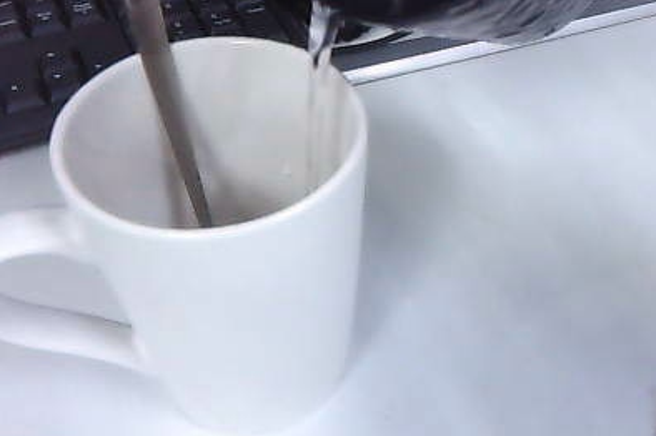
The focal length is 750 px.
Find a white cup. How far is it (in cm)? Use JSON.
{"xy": [237, 307], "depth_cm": 21.0}
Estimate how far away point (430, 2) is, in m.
0.195
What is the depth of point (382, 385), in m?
0.294
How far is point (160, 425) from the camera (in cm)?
27.7
